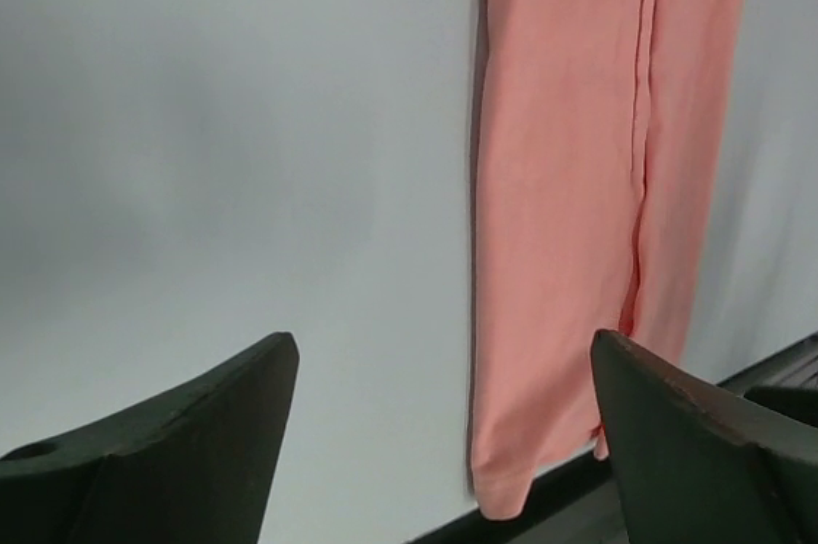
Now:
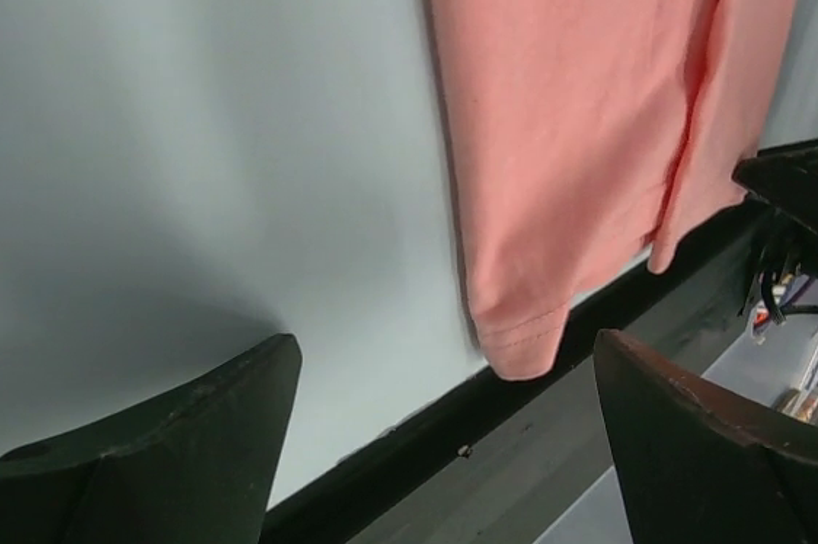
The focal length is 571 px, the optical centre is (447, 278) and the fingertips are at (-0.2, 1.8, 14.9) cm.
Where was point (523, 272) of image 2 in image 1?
[507, 444]
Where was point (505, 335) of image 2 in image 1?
[492, 484]
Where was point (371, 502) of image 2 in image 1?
out of view
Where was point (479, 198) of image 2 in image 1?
[486, 391]
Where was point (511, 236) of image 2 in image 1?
[502, 418]
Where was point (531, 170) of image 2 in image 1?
[518, 377]
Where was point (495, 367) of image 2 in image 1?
[482, 508]
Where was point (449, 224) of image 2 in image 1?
[465, 405]
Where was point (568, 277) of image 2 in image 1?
[536, 451]
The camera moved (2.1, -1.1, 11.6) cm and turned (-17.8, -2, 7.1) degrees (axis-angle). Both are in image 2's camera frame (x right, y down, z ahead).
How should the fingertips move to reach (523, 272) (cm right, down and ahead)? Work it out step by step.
Match in image 1: (507, 444)
Lens distortion: small, but there's too little parallax to triangulate reliably
Estimated depth: about 20.1 cm
Right of the camera = (x - centre x) * depth / focal length = (523 - 447) * 20.1 / 571 = 2.7 cm
Down from the camera = (y - centre y) * depth / focal length = (272 - 278) * 20.1 / 571 = -0.2 cm
From the fingertips = (right, down, depth) - fingertips = (2.7, -0.2, 20.1) - (-0.2, 1.8, 14.9) = (2.9, -2.0, 5.2) cm
Would closing now pinch that exact spot? no
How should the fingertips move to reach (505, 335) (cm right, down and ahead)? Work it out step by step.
Match in image 1: (492, 484)
Lens distortion: too large to triangulate
Estimated depth: about 20.2 cm
Right of the camera = (x - centre x) * depth / focal length = (505 - 447) * 20.2 / 571 = 2.1 cm
Down from the camera = (y - centre y) * depth / focal length = (335 - 278) * 20.2 / 571 = 2.0 cm
From the fingertips = (right, down, depth) - fingertips = (2.1, 2.0, 20.2) - (-0.2, 1.8, 14.9) = (2.3, 0.2, 5.3) cm
Would closing now pinch that exact spot? no
